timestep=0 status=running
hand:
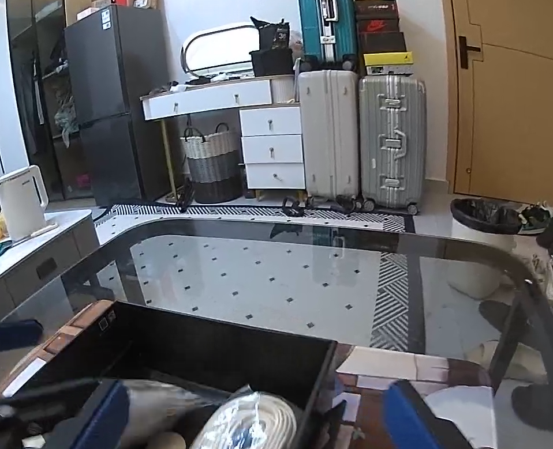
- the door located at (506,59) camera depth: 171.2 centimetres
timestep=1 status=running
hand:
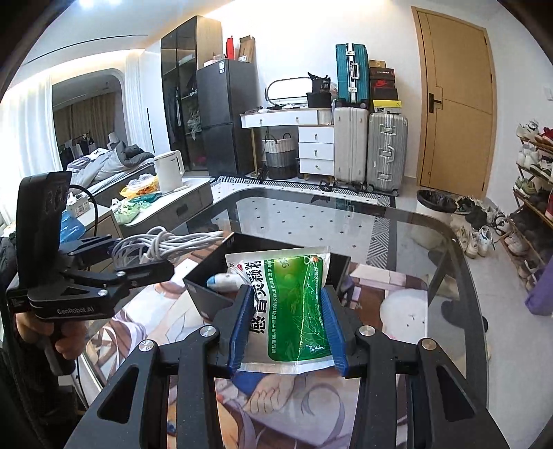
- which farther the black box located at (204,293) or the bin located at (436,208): the bin
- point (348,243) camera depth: 42.5 centimetres
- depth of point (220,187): 211.3 centimetres
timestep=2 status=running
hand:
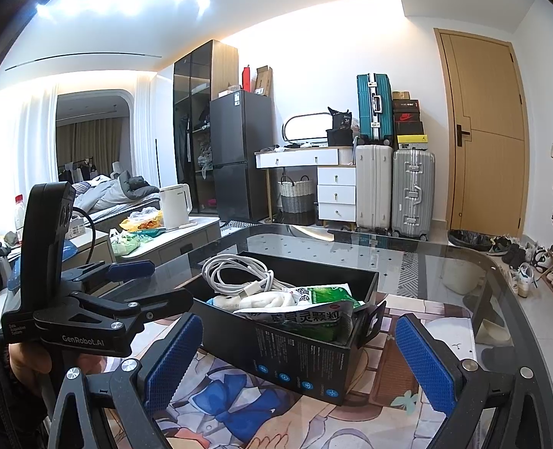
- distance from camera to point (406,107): 158.7 centimetres
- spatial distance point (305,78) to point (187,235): 213.8 centimetres
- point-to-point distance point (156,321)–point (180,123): 314.1 centimetres
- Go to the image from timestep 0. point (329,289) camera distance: 41.2 centimetres
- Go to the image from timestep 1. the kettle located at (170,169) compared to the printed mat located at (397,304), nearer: the printed mat
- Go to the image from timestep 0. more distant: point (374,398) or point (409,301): point (409,301)
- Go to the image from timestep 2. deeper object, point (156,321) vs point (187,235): point (187,235)
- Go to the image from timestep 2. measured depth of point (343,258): 47.3 centimetres
